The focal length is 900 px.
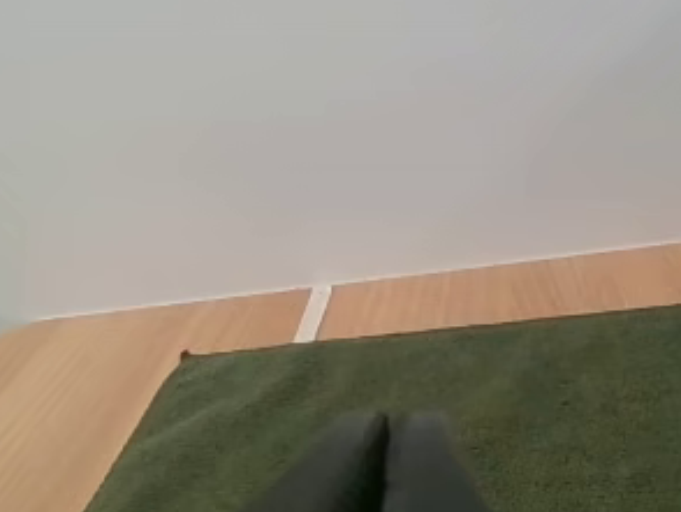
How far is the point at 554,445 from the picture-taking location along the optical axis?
0.345 m

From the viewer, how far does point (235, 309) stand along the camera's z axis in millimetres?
522

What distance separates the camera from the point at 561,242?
0.483 m

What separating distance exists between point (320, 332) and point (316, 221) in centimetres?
6.5

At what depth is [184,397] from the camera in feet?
1.475

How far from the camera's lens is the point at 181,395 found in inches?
17.81

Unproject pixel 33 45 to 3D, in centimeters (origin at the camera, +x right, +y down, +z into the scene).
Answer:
(-15.4, -10.8, 48.4)

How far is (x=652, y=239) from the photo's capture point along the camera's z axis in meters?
0.472

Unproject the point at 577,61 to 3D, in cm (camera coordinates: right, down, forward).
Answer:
(11.8, -9.7, 43.4)

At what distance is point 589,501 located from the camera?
0.314 m

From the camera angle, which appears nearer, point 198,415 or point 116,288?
point 198,415

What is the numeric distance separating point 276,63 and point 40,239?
0.589 feet

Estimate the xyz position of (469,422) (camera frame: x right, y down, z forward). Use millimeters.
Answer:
(54, 70, 375)

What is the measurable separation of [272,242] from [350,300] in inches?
2.20

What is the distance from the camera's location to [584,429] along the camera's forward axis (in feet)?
1.142

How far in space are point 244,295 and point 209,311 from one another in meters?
0.022

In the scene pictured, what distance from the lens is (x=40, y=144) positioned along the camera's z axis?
512 millimetres

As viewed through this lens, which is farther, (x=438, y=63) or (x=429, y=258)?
(x=429, y=258)

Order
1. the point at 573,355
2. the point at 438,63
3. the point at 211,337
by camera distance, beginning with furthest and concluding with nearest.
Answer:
the point at 211,337 > the point at 438,63 > the point at 573,355

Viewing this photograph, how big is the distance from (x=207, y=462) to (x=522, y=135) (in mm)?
220

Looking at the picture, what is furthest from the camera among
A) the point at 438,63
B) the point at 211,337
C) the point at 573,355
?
the point at 211,337

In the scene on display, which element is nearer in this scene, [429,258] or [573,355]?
[573,355]

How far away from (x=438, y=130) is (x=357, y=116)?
0.043m
